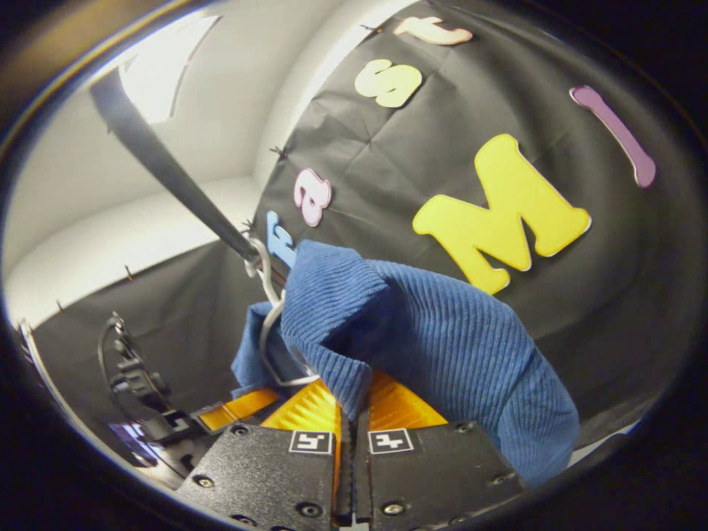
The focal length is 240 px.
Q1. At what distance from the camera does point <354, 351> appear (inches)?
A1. Looks like 5.3 in.

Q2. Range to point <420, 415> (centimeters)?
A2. It's roughly 8.0 cm from the lens.

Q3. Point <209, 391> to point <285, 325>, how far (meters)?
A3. About 1.411 m, straight-line.

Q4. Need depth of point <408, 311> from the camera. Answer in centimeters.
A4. The depth is 13.3 cm.

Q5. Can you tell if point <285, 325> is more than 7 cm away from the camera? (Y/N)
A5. Y

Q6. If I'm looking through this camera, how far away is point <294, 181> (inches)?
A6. 37.0 in or so.

